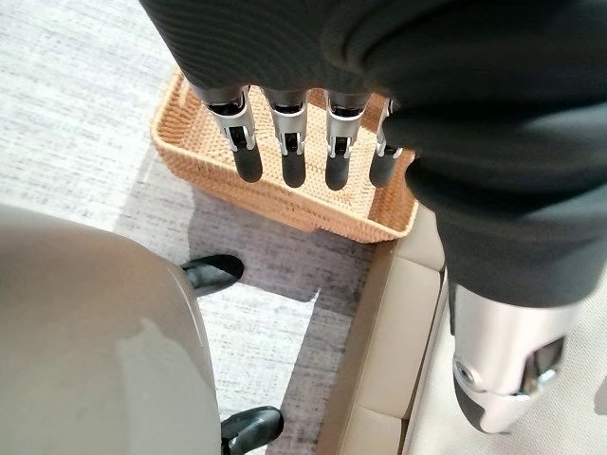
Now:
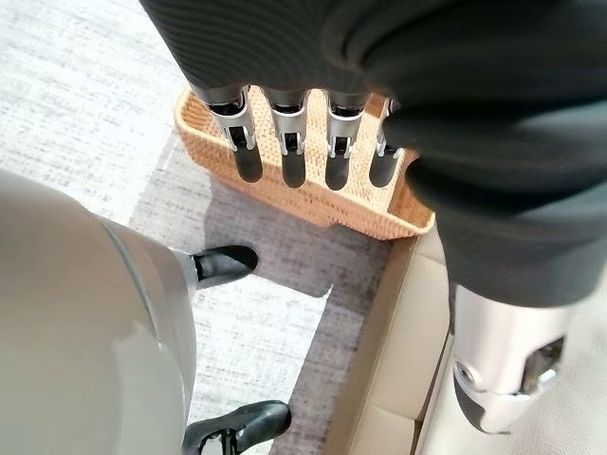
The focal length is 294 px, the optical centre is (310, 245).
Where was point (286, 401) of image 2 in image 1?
[278, 406]
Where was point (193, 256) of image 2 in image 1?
[182, 268]
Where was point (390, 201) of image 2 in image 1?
[371, 205]
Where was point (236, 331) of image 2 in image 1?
[225, 340]
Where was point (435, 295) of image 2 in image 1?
[417, 296]
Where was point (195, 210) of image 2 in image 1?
[178, 222]
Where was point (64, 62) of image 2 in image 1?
[37, 77]
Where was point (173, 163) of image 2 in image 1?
[153, 175]
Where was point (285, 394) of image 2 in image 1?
[276, 400]
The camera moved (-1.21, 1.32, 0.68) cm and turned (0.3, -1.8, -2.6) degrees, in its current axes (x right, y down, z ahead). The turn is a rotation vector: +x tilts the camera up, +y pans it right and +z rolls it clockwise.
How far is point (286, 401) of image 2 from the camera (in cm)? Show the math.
Match in image 1: (278, 406)
Lens distortion: small
Without the rotation = (278, 406) rotated by (-0.3, 1.8, 2.6) degrees = (280, 406)
Disparity in x = 280 - 286 = -6 px, too small to triangulate
Depth by eye ≈ 56.9 cm
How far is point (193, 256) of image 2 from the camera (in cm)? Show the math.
Match in image 1: (182, 268)
Lens distortion: small
Without the rotation = (182, 268) rotated by (-0.3, 1.8, 2.6) degrees = (192, 264)
Disparity in y = 264 - 256 = 8 px, too small to triangulate
Depth by eye ≈ 52.7 cm
